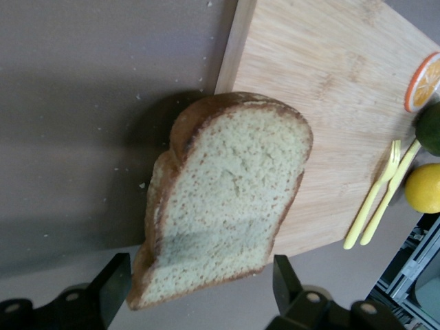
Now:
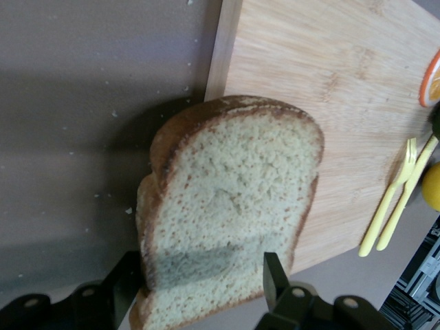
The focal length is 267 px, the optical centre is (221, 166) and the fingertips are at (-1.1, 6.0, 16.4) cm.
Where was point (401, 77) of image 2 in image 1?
[389, 83]
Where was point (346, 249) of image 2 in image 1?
[332, 241]
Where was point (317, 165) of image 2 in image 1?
[304, 162]
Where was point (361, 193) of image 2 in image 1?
[349, 188]
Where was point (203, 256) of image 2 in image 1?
[203, 231]
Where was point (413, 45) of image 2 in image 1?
[400, 55]
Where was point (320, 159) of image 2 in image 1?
[307, 157]
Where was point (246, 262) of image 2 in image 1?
[235, 243]
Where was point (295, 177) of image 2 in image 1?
[286, 170]
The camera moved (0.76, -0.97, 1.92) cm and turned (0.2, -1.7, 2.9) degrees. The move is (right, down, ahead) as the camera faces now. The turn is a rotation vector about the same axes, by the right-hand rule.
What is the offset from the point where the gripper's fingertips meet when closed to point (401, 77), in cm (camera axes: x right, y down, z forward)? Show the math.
Match in image 1: (389, 83)
Lens distortion: small
Corrected for the turn = (389, 83) rotated by (-0.2, 1.7, -2.9) degrees = (396, 74)
Shift in x = 396 - 401 = -5 px, too small to triangulate
Depth by eye ≈ 21.0 cm
Right of the camera ≈ 14.4 cm
Down from the camera ≈ -7.1 cm
Offset = (right, down, depth) - fingertips = (14.4, -7.1, 21.0) - (-1.1, 6.0, 16.4) = (15.5, -13.1, 4.6) cm
Would closing now pinch that exact spot? no
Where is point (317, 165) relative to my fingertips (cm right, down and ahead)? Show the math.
Match in image 1: (304, 162)
Lens distortion: small
Corrected for the turn = (304, 162) rotated by (-0.2, 1.7, -2.9) degrees = (312, 158)
Shift in y = 158 - 165 = -7 px, too small to triangulate
Depth by eye ≈ 15.8 cm
Right of the camera = (x - centre x) · depth / focal length = (317 - 221) · 15.8 / 267 = 5.7 cm
Down from the camera = (y - centre y) · depth / focal length = (165 - 166) · 15.8 / 267 = -0.1 cm
Offset = (right, down, depth) - fingertips = (5.7, -0.1, 15.8) - (-1.1, 6.0, 16.4) = (6.8, -6.1, -0.6) cm
Would closing now pinch that exact spot? no
